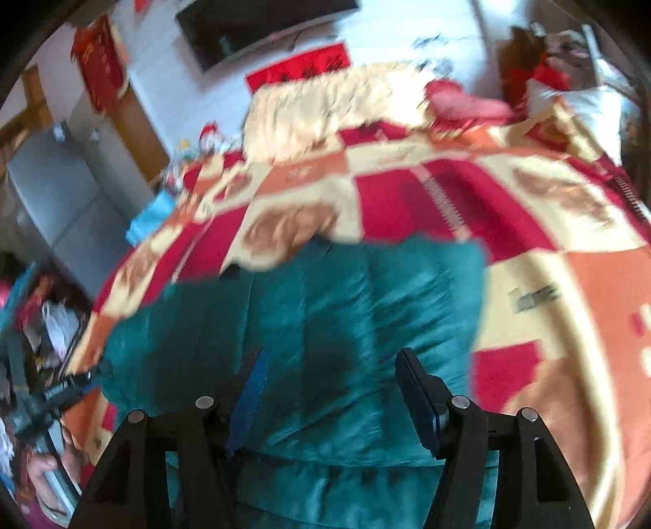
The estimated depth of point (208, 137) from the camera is 0.991 m.
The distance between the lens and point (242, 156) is 0.851 m.
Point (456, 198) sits 0.338 m from the camera.
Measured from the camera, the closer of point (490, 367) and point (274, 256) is point (490, 367).
